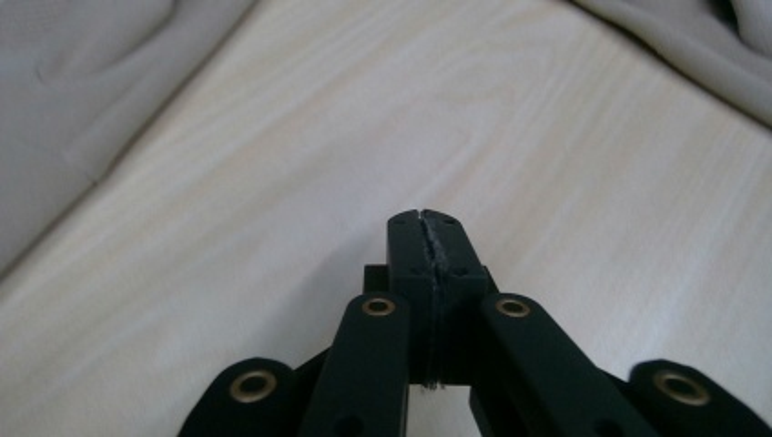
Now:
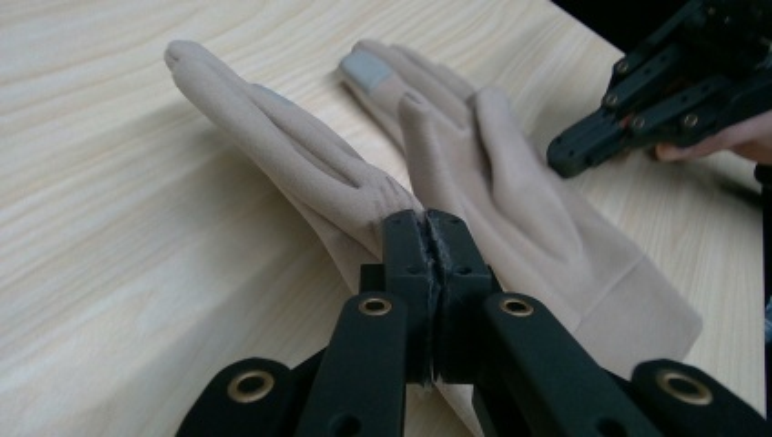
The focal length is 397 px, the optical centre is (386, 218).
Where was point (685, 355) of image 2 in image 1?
out of view
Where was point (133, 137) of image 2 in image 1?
[235, 79]
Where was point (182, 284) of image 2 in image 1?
[291, 229]
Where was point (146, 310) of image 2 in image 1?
[257, 255]
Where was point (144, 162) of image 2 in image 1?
[247, 104]
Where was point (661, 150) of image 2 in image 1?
out of view
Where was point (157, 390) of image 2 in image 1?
[272, 338]
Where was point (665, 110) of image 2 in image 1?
out of view
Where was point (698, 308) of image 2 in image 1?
out of view
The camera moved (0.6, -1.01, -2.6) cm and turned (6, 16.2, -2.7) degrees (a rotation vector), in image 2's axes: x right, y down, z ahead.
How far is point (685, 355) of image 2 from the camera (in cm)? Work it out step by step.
Same point in image 1: out of view, so can't triangulate
Estimated depth: about 20.7 cm
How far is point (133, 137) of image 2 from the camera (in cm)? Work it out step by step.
Same point in image 1: (235, 79)
Lens distortion: small
With the camera's turn undone = (235, 79) rotated by (-6, -16.2, 2.7) degrees = (102, 95)
Shift in y = 95 - 137 = -42 px
Pixels from centre = 95 - 218 = -123 px
Depth = (focal length * move down - pixels from centre * move ahead) / shift = (397 * (-1.01) - (-123) * (-2.6)) / (-42) = (-400.97 - 319.8) / (-42) = -720.77 / (-42) = 17.2 cm
